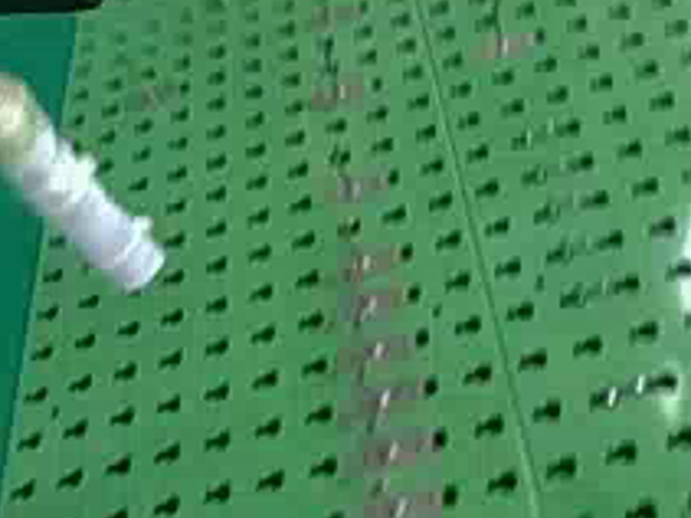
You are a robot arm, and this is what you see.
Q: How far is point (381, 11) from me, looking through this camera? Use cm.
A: About 93.1 centimeters.
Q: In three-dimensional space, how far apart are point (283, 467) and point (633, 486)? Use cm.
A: About 30.2 centimeters.
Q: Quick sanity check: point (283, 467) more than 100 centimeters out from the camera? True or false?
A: False.
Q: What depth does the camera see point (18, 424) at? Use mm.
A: About 762 millimeters.
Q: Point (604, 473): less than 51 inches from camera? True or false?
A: True.
